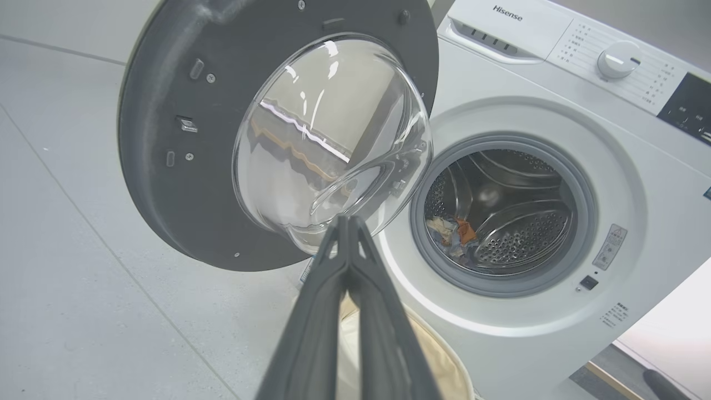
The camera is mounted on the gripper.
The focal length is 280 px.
### If the robot kept only the right half of the image, would the round knob still be visible?
yes

### Which way should the camera pan to bring the washing machine near (500, 131) to the middle of the frame: right or left?
right

### Would you be wrong to say the round knob is in neither the centre nor the left of the picture?
no

